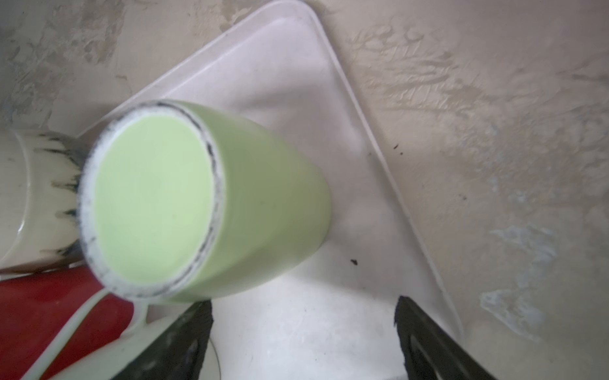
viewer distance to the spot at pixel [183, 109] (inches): 2.6
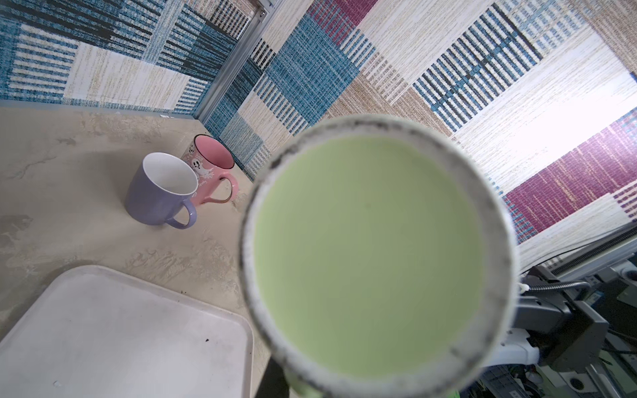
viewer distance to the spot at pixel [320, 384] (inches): 2.5
